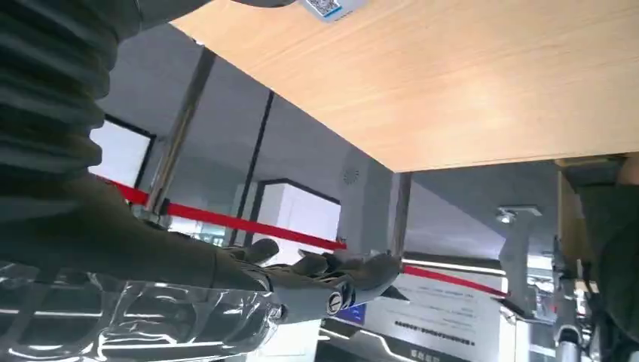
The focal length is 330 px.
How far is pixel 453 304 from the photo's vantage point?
6.991 metres

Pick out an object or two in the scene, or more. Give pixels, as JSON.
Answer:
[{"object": "wooden tabletop", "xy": [467, 84]}]

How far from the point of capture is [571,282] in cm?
172.2

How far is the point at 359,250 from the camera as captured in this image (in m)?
1.416

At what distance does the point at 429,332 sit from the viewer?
7013 mm

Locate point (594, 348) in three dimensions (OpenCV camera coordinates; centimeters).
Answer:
(133.0, 79.7, 156.5)

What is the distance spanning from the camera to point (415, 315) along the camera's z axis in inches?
286.86

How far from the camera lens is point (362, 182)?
153.2 centimetres

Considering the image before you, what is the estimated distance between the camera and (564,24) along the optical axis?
0.972 ft

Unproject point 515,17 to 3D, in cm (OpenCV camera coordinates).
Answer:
(18.1, -15.3, 29.8)

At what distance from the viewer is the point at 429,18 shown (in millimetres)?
315
